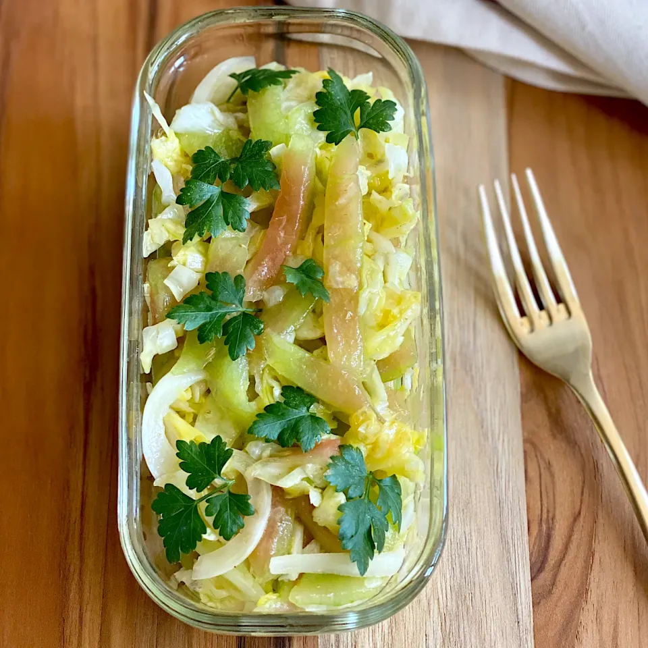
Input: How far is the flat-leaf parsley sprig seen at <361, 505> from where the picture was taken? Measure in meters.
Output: 0.289
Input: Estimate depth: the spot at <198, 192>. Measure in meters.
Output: 0.312
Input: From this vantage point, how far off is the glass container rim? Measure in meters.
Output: 0.330
